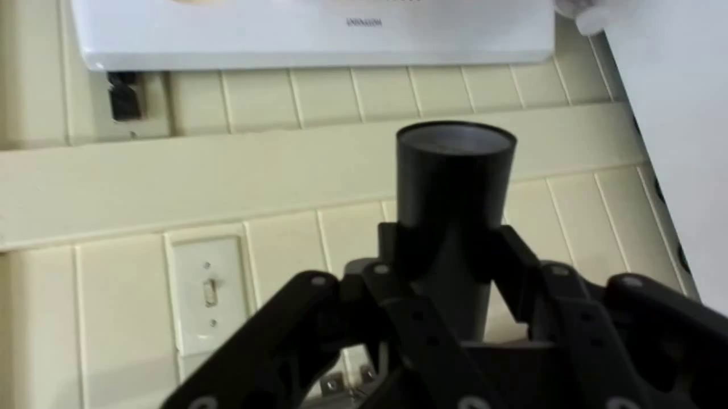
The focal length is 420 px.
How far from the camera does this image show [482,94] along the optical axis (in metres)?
0.552

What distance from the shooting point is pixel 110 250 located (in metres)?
0.408

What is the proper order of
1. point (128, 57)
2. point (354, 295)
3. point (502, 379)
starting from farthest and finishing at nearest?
point (128, 57), point (354, 295), point (502, 379)

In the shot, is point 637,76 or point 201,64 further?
point 637,76

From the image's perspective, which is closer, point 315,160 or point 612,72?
point 315,160

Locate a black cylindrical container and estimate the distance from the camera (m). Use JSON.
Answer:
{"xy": [455, 187], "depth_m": 0.133}

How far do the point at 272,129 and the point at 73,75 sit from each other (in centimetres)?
21.5

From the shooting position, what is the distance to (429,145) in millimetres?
142

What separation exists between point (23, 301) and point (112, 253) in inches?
3.23

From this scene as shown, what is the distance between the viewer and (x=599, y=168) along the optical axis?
0.555 metres

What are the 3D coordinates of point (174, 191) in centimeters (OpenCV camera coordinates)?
(-19.5, -1.5, 42.3)

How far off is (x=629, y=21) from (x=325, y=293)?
1.929 feet

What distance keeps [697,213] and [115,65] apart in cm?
66.1

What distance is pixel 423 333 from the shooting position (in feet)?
0.298

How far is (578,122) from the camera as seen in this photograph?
559 millimetres

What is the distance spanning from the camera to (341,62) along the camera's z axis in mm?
489

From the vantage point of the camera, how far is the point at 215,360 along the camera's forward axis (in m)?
0.089

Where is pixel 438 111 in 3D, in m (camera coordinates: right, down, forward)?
(0.090, -0.121, 0.530)
